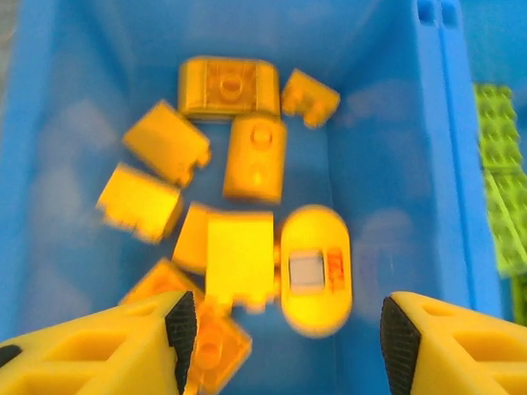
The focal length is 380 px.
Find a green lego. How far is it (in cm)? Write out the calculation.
Position in the image: (499, 136)
Edge pixels: (495, 85), (501, 168)
Size in pixels = √((501 - 495)² + (168 - 85)²) = 83 px
Actual size ≈ 6.1 cm
Distance = focal length × actual size / size in pixels = 380 × 6.1 / 83 = 27.9 cm
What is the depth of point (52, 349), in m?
0.06
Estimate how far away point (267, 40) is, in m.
0.21
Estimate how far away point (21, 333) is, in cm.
11.0
